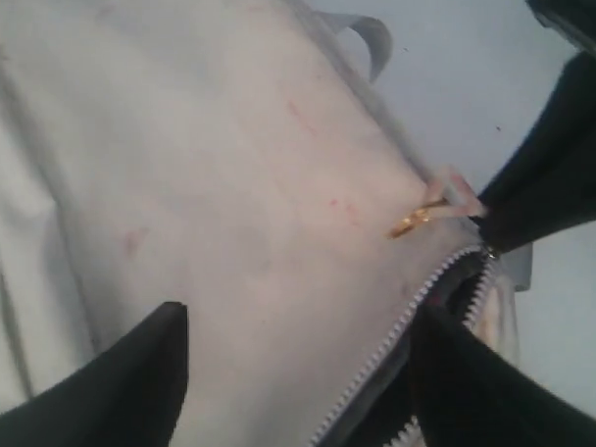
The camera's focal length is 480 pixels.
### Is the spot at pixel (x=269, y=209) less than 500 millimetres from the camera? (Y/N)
Y

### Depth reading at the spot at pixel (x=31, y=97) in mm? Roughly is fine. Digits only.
300

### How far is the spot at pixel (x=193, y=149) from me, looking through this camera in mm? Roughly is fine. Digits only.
314

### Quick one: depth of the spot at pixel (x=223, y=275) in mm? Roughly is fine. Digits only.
292

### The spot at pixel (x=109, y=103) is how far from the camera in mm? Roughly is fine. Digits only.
310

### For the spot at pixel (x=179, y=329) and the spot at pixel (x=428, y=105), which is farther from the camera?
spot at pixel (x=428, y=105)

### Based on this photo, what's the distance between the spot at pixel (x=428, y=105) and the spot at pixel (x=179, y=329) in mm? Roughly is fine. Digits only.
418

